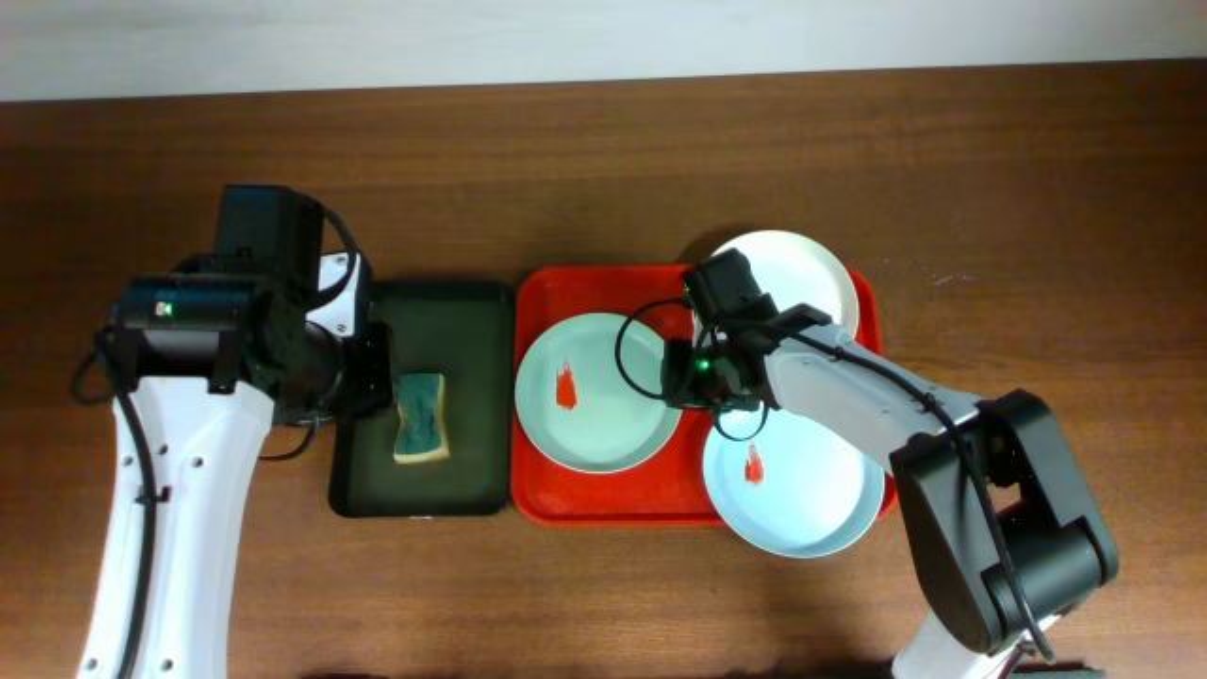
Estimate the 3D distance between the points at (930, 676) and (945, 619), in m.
0.147
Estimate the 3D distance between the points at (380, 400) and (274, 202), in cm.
16.1
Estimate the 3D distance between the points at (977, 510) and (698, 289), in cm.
34.2
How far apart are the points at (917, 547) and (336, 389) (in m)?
0.384
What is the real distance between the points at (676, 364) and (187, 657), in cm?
53.1
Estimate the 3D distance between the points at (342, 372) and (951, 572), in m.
0.400
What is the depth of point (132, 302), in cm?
43.8
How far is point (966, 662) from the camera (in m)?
0.558
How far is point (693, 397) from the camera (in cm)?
83.7
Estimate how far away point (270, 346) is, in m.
0.448
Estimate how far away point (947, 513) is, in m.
0.467
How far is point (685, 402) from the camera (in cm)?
83.4
